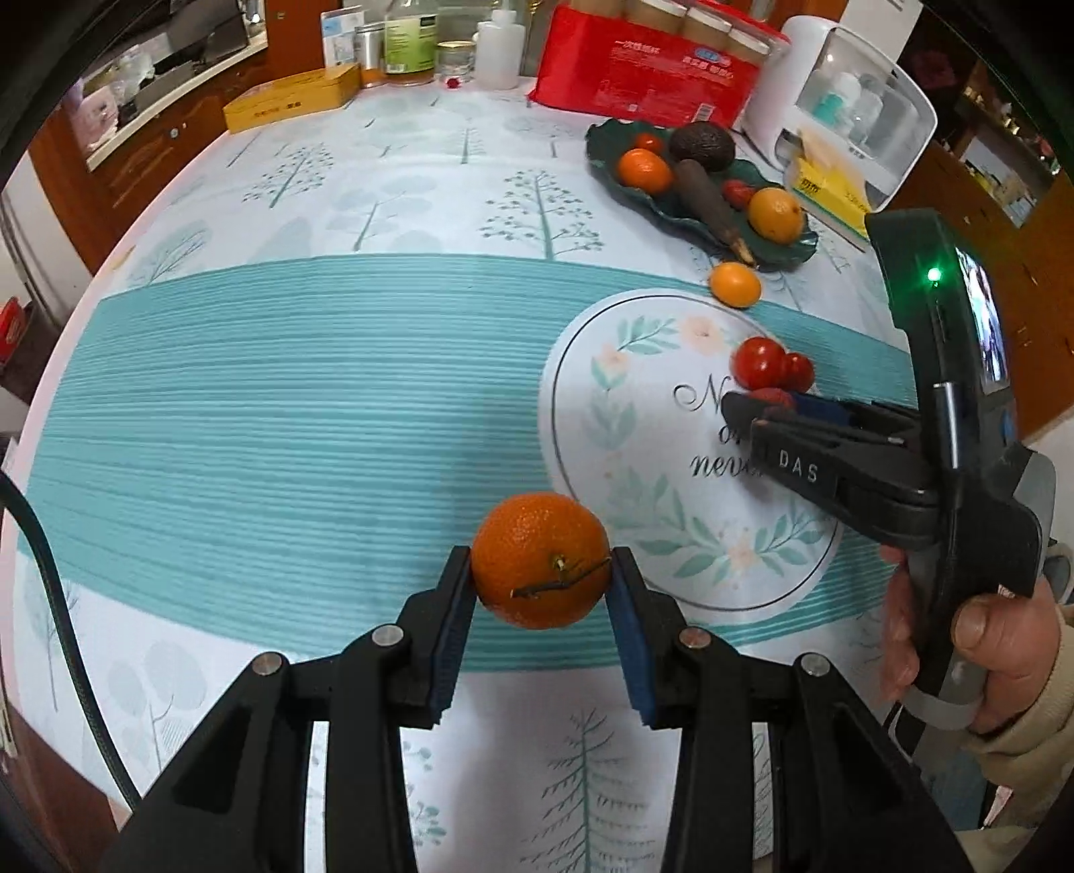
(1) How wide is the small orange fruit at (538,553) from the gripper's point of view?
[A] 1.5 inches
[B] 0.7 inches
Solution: A
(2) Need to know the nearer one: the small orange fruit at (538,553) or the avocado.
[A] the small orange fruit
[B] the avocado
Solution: A
